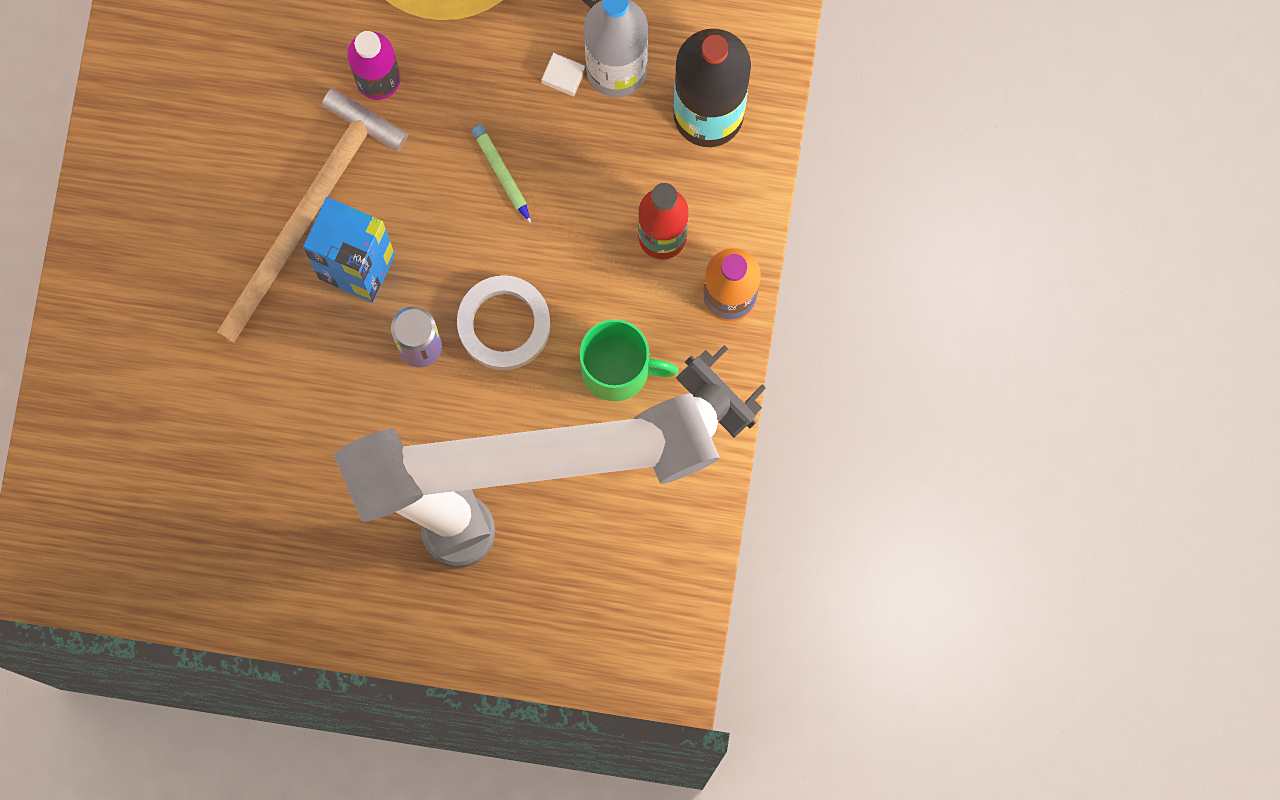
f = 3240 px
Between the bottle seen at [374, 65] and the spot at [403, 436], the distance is 0.45 meters.
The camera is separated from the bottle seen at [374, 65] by 3.89 meters.
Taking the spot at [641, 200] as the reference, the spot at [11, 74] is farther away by 0.87 meters.
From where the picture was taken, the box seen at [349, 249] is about 3.79 meters away.
